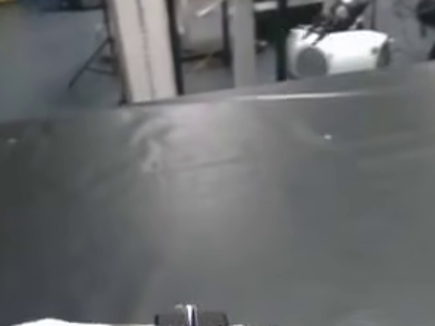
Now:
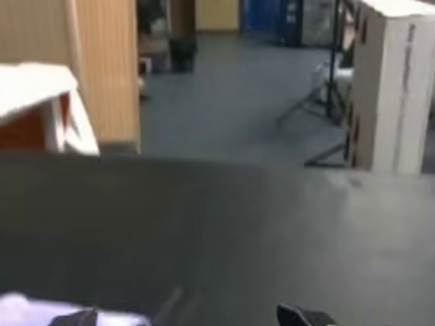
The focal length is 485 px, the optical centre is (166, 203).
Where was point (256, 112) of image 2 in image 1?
[46, 80]
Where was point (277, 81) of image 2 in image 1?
[63, 46]
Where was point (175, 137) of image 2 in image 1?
out of view
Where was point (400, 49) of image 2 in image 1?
out of view
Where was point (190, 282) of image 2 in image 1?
out of view
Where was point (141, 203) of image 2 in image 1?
out of view
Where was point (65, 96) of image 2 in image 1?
out of view
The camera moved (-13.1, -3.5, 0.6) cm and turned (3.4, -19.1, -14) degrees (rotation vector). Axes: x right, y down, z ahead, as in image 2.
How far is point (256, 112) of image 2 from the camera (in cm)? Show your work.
Same point in image 1: (46, 80)
Lens distortion: small
With the camera's turn undone = (46, 80) rotated by (-3.4, 19.1, 14) degrees = (238, 107)
Parallax in x = 238 - 256 = -18 px
Pixels from centre = 238 - 166 = 72 px
Depth = (focal length × move right - pixels from centre × move ahead) / parallax = (485 × (-13.1) - 72 × 0.6) / (-18) = (-6353.5 - 43.2) / (-18) = -6396.7 / (-18) = 355.4 cm
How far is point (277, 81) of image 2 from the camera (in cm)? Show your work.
Same point in image 1: (63, 46)
Lens distortion: small
With the camera's turn undone = (63, 46) rotated by (-3.4, 19.1, 14) degrees = (262, 77)
Parallax in x = 262 - 277 = -15 px
Pixels from centre = 262 - 166 = 96 px
Depth = (focal length × move right - pixels from centre × move ahead) / parallax = (485 × (-13.1) - 96 × 0.6) / (-15) = (-6353.5 - 57.6) / (-15) = -6411.1 / (-15) = 427.4 cm
